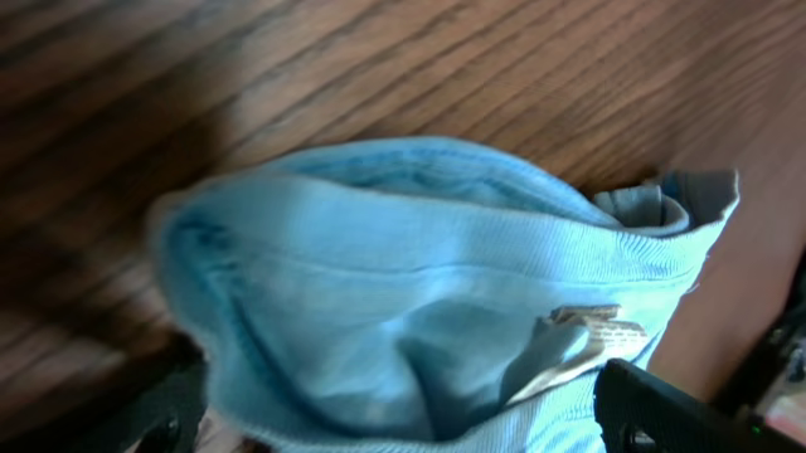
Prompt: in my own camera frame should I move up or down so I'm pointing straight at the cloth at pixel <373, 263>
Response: up

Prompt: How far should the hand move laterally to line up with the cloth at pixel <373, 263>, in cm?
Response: left by 0.6

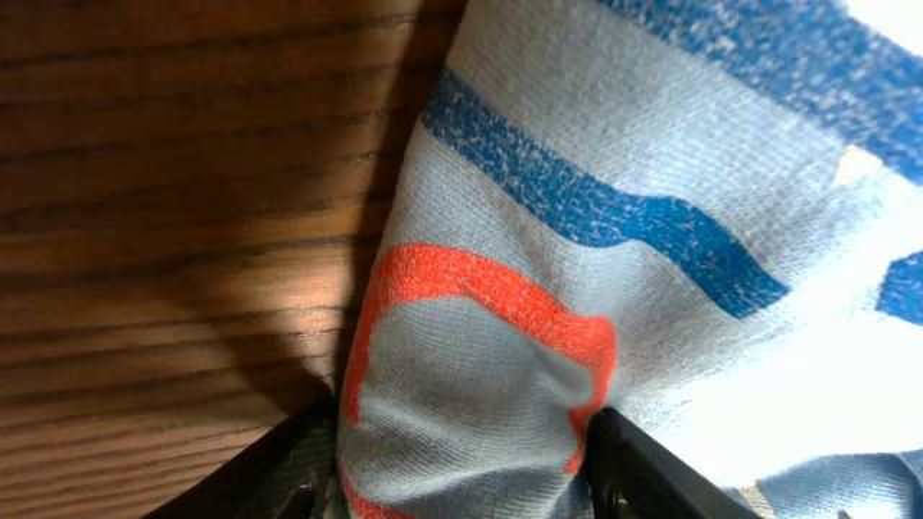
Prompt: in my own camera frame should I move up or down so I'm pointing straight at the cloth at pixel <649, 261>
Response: up

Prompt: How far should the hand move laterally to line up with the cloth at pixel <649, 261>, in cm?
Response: right by 3.0

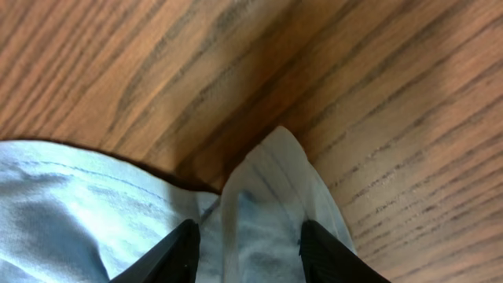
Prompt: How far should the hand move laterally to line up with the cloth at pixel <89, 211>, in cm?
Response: left by 6.5

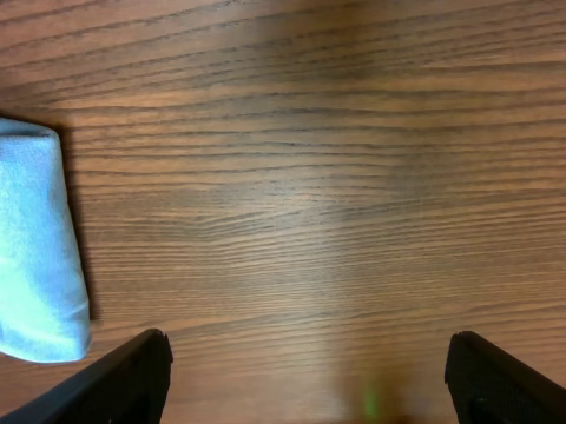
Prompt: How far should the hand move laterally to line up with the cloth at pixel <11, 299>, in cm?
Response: left by 16.9

